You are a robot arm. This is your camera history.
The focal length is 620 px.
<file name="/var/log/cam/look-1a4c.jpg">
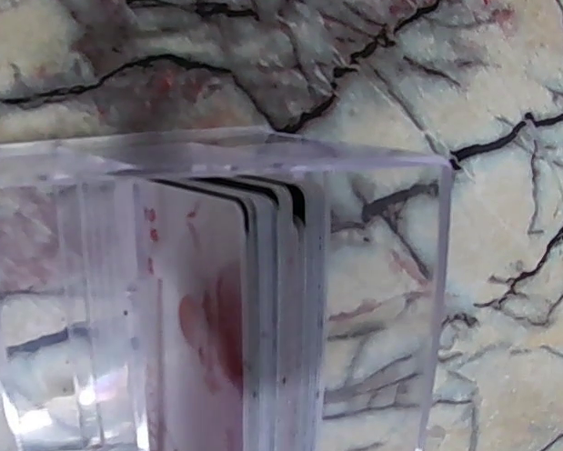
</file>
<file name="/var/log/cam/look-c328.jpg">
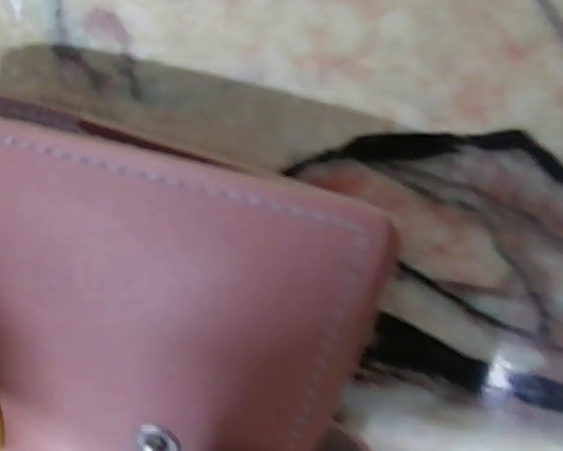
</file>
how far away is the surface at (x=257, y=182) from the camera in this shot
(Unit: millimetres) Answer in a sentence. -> From the viewpoint of this photo, the surface at (x=257, y=182) is 88 millimetres away.
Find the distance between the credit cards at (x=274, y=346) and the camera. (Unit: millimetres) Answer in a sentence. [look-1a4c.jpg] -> The z-distance from the camera to the credit cards at (x=274, y=346) is 117 millimetres.
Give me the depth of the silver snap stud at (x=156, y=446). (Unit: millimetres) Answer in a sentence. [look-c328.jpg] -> Relative to the camera, the silver snap stud at (x=156, y=446) sits at a depth of 100 millimetres.
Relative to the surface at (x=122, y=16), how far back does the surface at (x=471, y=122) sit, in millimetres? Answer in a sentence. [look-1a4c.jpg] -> The depth of the surface at (x=471, y=122) minus the depth of the surface at (x=122, y=16) comes out to 44 millimetres.
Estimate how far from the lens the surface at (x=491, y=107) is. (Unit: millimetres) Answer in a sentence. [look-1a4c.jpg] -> The surface at (x=491, y=107) sits 206 millimetres from the camera.
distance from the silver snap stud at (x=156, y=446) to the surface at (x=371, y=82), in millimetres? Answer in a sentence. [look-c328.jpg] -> From the silver snap stud at (x=156, y=446) to the surface at (x=371, y=82) it is 70 millimetres.
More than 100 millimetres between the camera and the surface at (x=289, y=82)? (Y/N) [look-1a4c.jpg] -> Y
